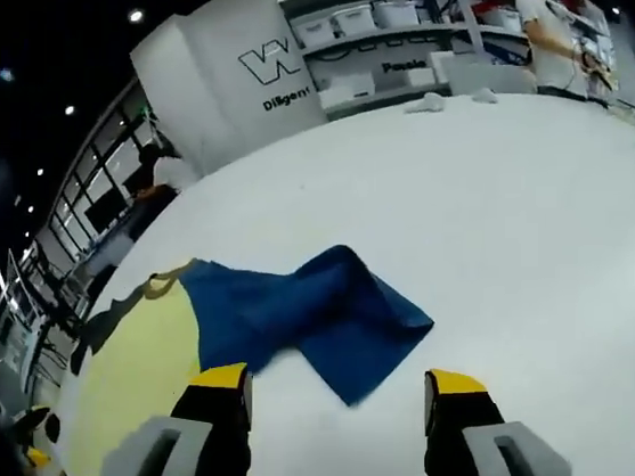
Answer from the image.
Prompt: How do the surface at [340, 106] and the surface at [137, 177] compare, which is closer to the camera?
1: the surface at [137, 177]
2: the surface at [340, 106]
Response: 2

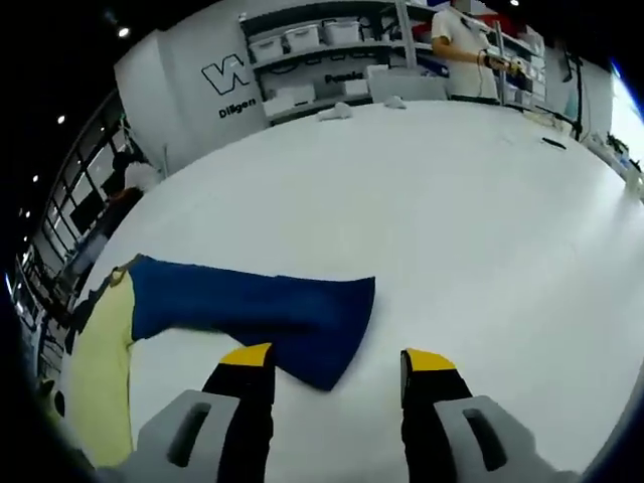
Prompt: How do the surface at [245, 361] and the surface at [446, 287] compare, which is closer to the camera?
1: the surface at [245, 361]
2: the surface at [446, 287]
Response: 1

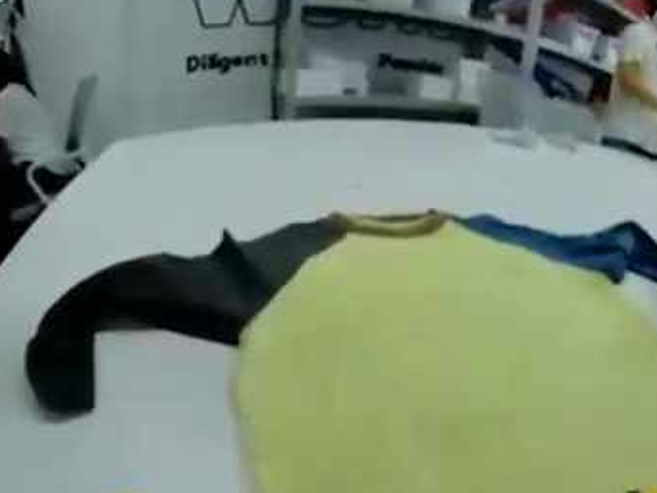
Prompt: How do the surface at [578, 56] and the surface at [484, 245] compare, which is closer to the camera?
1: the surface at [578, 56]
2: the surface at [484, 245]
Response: 2

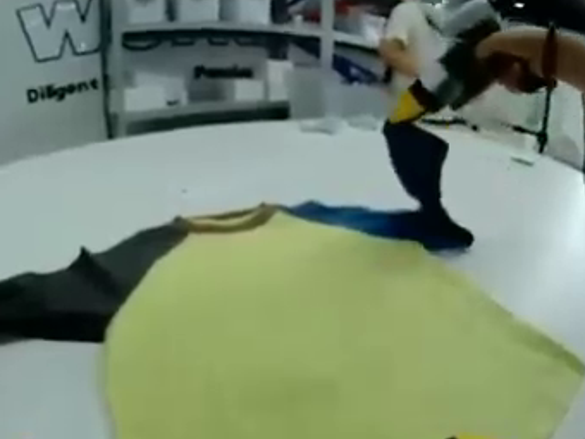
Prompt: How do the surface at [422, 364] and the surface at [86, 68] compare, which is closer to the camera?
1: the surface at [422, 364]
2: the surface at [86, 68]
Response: 1

